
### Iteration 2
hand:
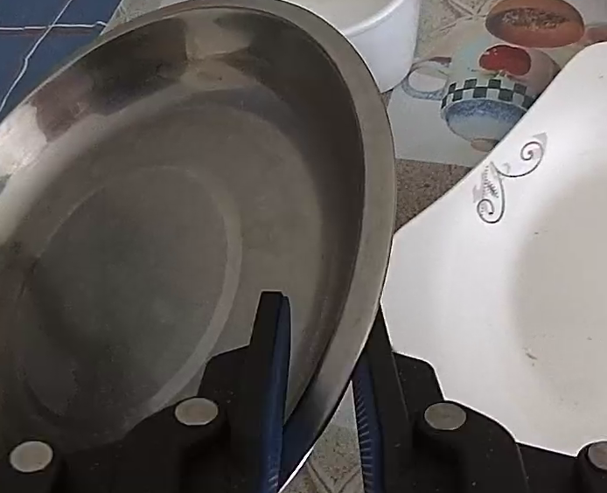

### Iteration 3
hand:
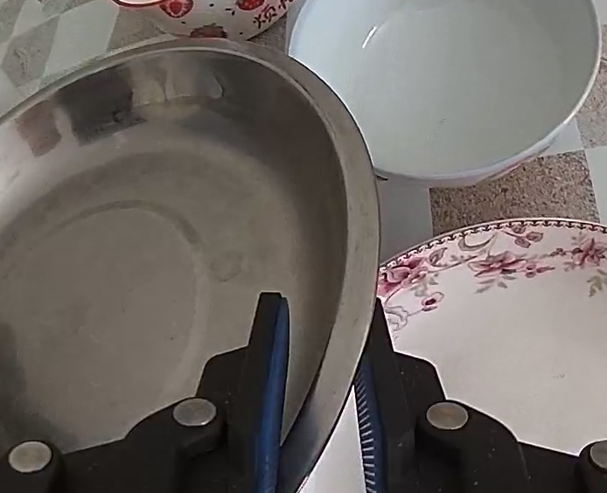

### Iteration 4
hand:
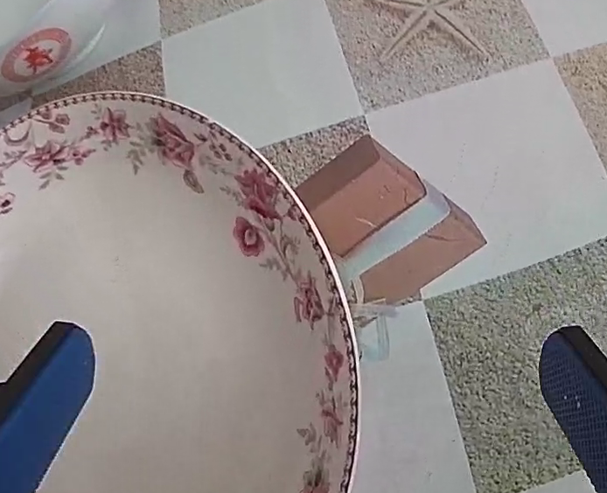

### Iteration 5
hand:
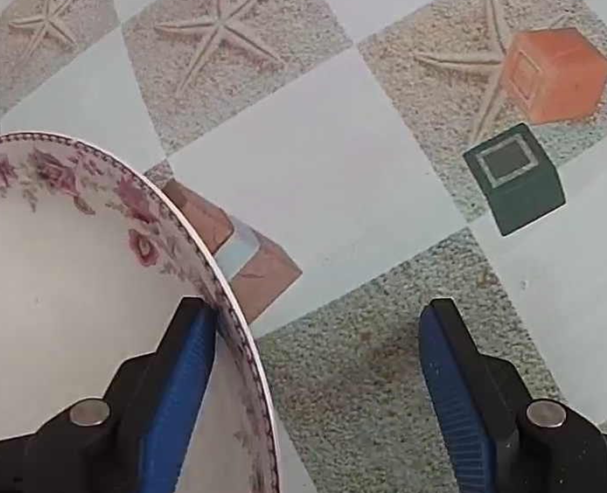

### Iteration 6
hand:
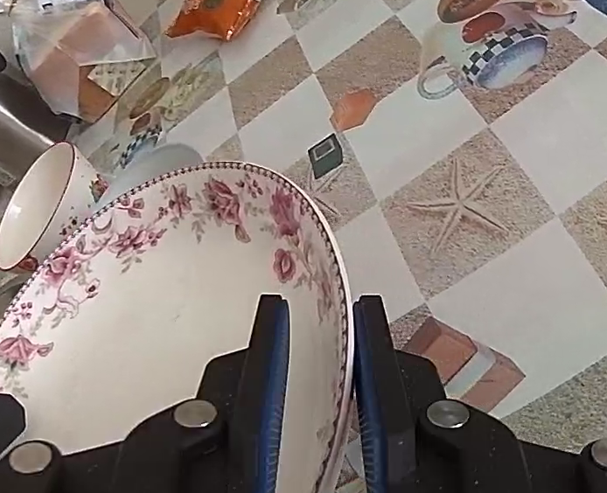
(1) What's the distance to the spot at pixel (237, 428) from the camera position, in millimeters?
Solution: 82 millimeters
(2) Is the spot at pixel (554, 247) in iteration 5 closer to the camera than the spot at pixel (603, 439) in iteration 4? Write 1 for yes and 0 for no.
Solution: 0
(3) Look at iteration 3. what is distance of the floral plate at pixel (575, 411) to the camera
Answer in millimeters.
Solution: 163 millimeters
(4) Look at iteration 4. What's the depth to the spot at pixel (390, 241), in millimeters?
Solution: 156 millimeters
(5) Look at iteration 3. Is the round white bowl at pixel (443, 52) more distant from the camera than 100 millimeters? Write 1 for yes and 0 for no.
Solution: 1
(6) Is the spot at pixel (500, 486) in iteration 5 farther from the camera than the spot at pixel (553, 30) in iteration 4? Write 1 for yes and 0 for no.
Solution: 0
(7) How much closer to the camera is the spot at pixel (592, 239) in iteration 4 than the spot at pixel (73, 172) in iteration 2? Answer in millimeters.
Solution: 87 millimeters
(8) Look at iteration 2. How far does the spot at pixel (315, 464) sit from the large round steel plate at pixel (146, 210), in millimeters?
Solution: 122 millimeters
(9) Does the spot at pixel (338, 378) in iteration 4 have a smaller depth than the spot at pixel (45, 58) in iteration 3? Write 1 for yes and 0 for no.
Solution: 1
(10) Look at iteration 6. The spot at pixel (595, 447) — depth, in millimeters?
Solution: 70 millimeters
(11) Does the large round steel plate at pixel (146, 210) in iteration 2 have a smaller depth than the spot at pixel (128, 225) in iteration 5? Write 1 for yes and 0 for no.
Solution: 0
